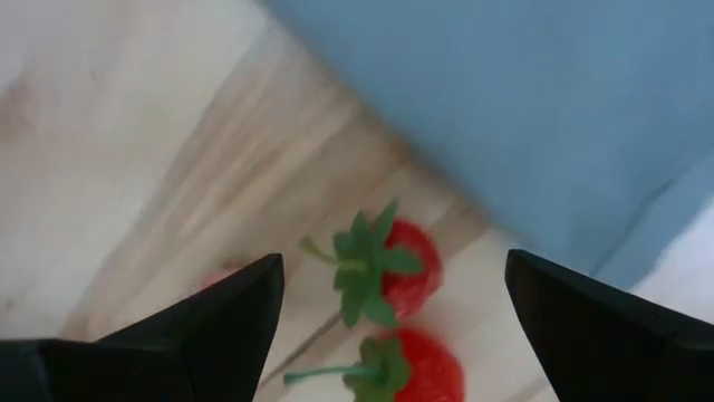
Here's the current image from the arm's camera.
<question>If I add a logo on one half, which half makes it overlap the part of the grey cloth at <547, 94>, left or right?</question>
<answer>Right</answer>
<question>Sweeping sideways from the photo's centre, which direction gets you to the grey cloth at <547, 94> before you hit the edge, right or left?</question>
<answer>Right</answer>
